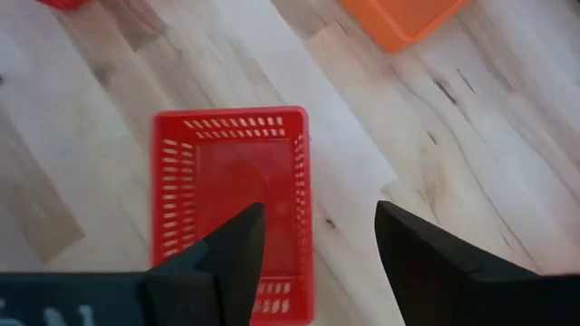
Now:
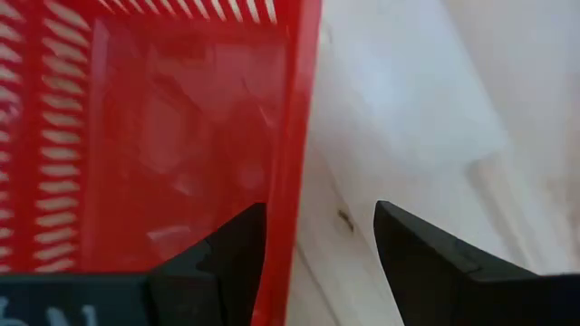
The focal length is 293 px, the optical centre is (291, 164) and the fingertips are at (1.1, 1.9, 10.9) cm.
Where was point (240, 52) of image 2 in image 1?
[272, 150]
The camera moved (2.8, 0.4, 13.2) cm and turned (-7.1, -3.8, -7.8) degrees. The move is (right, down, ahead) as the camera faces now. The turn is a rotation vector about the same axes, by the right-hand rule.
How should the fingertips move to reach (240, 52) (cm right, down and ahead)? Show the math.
Same point in image 1: (272, 150)
Lens distortion: small
Corrected for the turn = (272, 150) rotated by (7.1, 3.8, 7.8) degrees = (296, 112)
Parallax in y = 112 - 52 = 60 px
Pixels from centre = 112 - 164 = -52 px
Depth = (focal length · move down - pixels from centre · move ahead) / parallax = (293 · 0.4 - (-52) · 13.2) / 60 = (117.2 - (-686.4)) / 60 = 803.6 / 60 = 13.4 cm
Right of the camera = (x - centre x) · depth / focal length = (240 - 291) · 13.4 / 293 = -2.3 cm
Down from the camera = (y - centre y) · depth / focal length = (52 - 164) · 13.4 / 293 = -5.1 cm
From the fingertips = (right, down, depth) - fingertips = (-2.3, -5.1, 13.4) - (1.1, 1.9, 10.9) = (-3.4, -7.0, 2.5) cm
Is that point where the fingertips would close? no
